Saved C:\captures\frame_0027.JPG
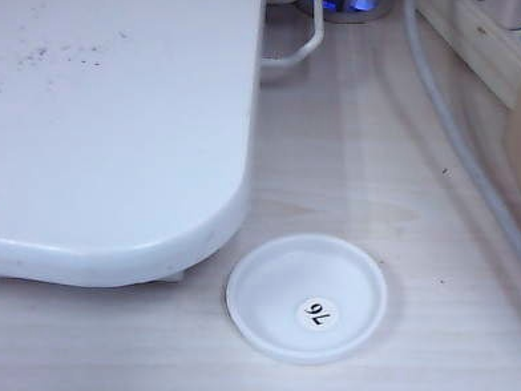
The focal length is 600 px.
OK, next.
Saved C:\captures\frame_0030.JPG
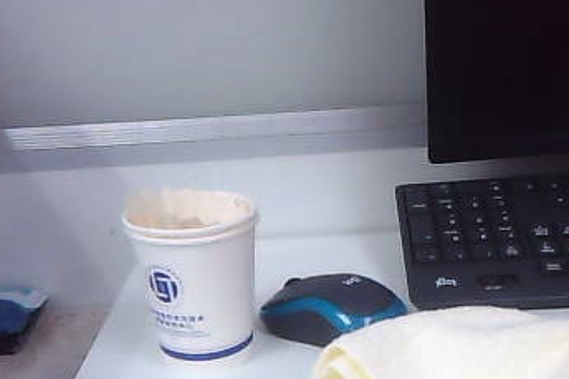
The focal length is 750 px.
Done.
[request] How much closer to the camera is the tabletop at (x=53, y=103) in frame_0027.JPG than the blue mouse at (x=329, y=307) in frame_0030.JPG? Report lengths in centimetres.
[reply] 18.9cm.
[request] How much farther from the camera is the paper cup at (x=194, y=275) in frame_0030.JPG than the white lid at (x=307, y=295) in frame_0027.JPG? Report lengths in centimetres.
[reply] 12.7cm.
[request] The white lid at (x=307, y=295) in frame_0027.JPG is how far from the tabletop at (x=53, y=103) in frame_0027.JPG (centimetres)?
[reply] 13.6cm.
